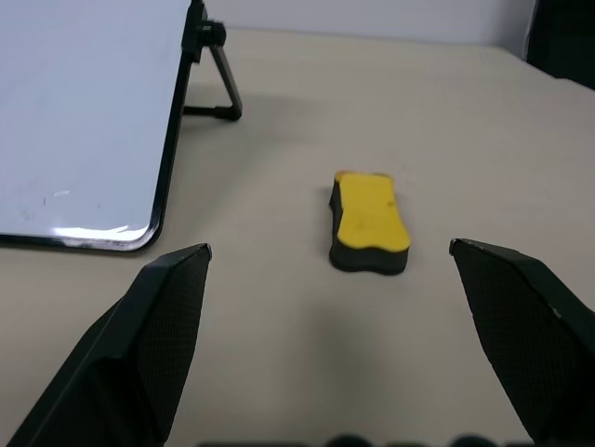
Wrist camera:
Q: For my depth test, please say which of point <120, 161> and point <198, 255> is the farther object. Tell me briefly.
A: Seen from the camera, of point <120, 161> and point <198, 255> the further one is point <120, 161>.
Q: Is point <151, 409> in front of point <323, 414>, as seen from the camera?
A: Yes
Q: distance camera point <337, 394>
Measure in inches. Tell me briefly.
A: Point <337, 394> sits 5.8 inches from the camera.
Q: Point <322, 264> closer than point <518, 363>?
A: No
Q: how far away is point <120, 161> from point <337, 394>
Measure in inches. Tell me briefly.
A: Point <337, 394> and point <120, 161> are 6.5 inches apart.
Q: Estimate the distance that separates point <198, 255> and point <151, 409>. Measure in inches. Tell me briefly.
A: A string stretched from point <198, 255> to point <151, 409> would measure 1.6 inches.
